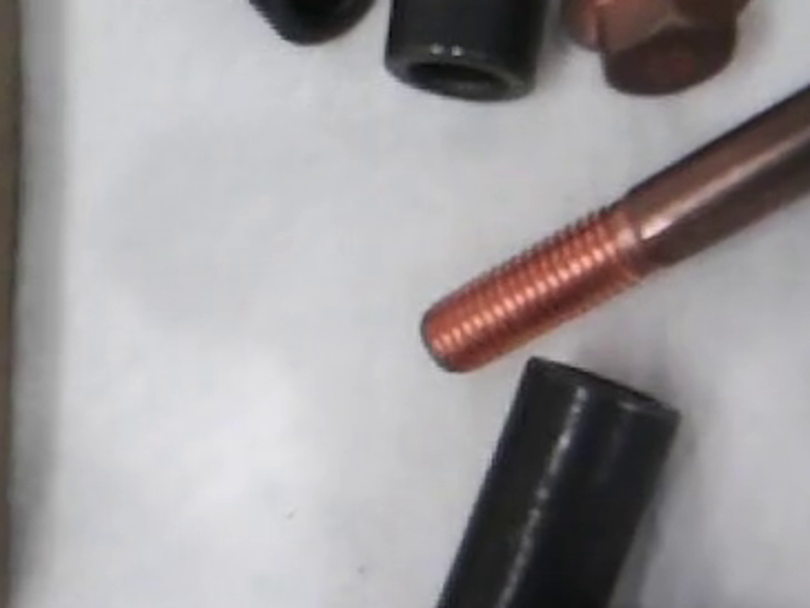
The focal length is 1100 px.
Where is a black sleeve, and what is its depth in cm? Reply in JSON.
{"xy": [561, 528], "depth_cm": 11.9}
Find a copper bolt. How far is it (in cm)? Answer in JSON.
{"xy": [768, 157], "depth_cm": 12.0}
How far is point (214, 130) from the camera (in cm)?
16.1
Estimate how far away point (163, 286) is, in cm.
16.4
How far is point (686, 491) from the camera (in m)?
0.132
